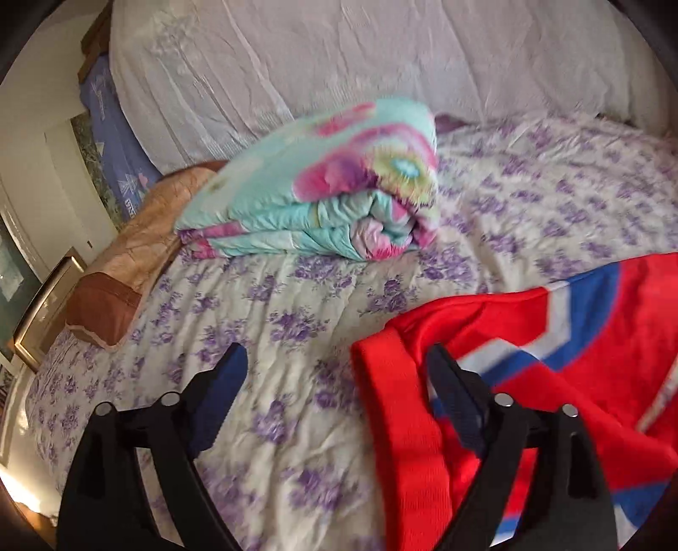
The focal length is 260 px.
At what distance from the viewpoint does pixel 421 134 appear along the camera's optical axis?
13.87 inches

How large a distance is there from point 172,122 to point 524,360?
95.0 centimetres

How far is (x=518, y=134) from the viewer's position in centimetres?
39.8

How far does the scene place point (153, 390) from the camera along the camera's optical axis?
0.24m

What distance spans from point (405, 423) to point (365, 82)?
649 mm

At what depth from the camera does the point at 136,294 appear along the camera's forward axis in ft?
1.22

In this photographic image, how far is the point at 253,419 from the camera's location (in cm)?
20.4

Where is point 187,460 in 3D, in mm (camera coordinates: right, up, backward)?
(-37, -45, -45)

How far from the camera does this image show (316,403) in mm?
203

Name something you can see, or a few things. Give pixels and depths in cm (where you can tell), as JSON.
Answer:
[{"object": "white-covered headboard", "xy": [381, 63], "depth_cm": 43.8}, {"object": "red pants", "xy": [563, 381]}, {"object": "brown pillow", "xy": [126, 263], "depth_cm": 38.2}, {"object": "purple-flowered bedspread", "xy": [271, 313], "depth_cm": 28.7}, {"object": "ribbed red waistband", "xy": [403, 424], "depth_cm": 15.0}]

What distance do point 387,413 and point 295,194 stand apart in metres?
0.26

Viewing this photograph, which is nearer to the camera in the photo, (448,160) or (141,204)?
(448,160)

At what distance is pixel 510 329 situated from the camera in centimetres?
19.7

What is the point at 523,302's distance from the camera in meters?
0.21

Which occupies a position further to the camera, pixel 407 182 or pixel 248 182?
pixel 248 182

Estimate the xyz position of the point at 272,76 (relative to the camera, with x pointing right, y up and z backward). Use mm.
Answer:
(-161, 506, -496)

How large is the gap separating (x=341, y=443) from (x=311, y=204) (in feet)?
0.85

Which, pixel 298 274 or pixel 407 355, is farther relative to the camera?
pixel 298 274
